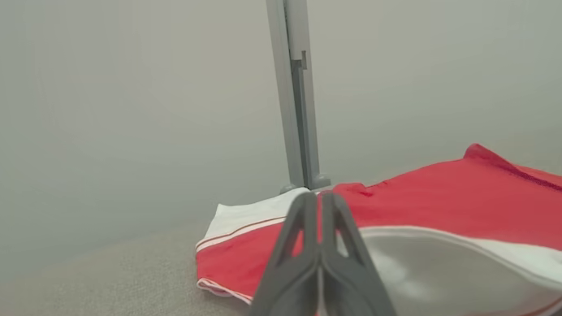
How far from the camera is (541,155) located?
51.5cm

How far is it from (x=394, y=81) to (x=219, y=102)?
35.7cm

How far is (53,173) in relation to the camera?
68.9 cm

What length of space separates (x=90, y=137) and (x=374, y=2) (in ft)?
1.824

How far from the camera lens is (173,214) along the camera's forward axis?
76.8 centimetres

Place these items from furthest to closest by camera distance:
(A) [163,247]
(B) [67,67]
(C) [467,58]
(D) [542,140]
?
(C) [467,58] > (B) [67,67] > (D) [542,140] > (A) [163,247]

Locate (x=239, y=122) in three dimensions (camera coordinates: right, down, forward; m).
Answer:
(-0.075, -0.065, 0.750)

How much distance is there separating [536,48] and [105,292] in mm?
989

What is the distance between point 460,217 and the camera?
377 mm

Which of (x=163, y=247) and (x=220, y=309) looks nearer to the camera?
(x=220, y=309)

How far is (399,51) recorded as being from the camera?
794 millimetres

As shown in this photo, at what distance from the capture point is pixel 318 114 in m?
0.793

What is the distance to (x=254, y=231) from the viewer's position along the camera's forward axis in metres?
0.403

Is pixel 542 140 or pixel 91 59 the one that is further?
pixel 91 59

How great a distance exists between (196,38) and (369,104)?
0.358 metres

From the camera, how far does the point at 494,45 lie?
0.848 metres

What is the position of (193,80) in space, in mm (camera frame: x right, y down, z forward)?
(-147, -131, 706)

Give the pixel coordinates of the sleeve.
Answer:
[456,265]
